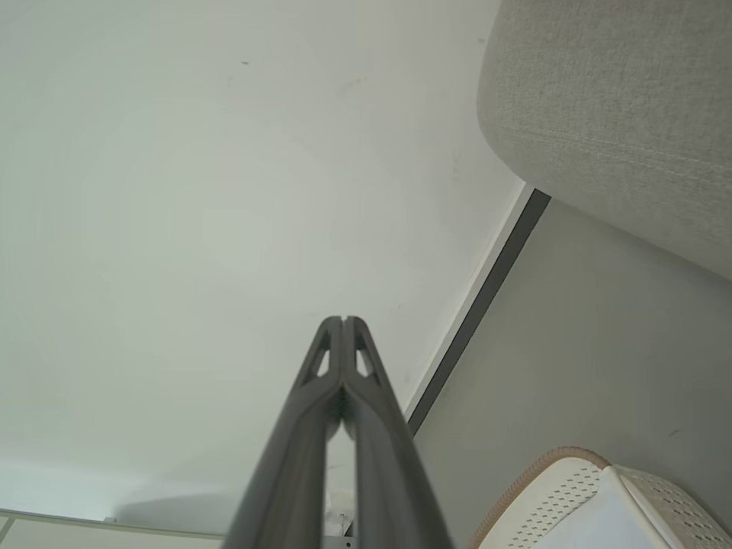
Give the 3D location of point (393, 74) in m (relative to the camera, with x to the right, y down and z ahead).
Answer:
(0.042, -0.317, 0.615)

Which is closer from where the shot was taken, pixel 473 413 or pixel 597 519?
pixel 597 519

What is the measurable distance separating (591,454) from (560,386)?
0.258m

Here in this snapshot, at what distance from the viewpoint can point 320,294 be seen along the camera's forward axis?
0.768 metres

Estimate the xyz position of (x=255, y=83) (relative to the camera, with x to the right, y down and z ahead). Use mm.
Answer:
(-172, -296, 589)

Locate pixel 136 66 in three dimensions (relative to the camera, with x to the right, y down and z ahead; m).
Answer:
(-0.343, -0.312, 0.554)

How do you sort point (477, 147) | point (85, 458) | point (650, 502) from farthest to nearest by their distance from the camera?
point (85, 458) → point (477, 147) → point (650, 502)

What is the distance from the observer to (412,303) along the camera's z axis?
2.659 feet

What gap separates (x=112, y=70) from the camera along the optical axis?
55.0 cm

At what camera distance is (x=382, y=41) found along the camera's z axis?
59.2cm

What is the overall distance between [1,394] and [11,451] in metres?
0.197

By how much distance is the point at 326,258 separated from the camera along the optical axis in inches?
28.93

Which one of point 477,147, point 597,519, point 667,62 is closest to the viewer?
point 667,62

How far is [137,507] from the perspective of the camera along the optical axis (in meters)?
0.974

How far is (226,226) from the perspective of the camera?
2.222ft

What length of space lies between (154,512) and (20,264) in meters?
0.796

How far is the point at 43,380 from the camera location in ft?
2.478

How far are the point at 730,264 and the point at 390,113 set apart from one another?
1.740 feet

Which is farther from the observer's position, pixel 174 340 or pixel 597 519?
pixel 174 340

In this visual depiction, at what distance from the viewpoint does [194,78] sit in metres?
0.573

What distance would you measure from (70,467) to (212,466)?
363mm

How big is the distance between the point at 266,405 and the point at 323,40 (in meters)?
0.755

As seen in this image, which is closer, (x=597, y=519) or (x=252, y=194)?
(x=597, y=519)
